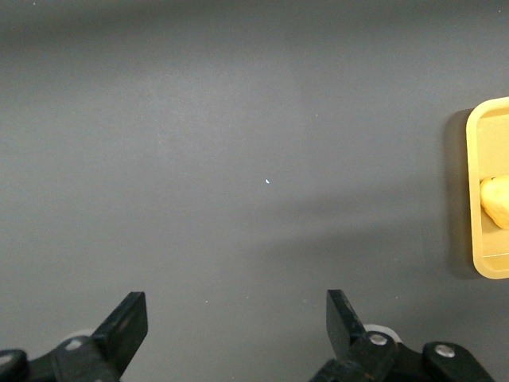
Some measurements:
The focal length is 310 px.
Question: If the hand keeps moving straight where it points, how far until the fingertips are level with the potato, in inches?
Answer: Approximately 10.7 inches.

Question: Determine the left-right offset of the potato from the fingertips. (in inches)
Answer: It's 13.7 inches to the right.

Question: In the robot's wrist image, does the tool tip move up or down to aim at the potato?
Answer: Move the hand up.

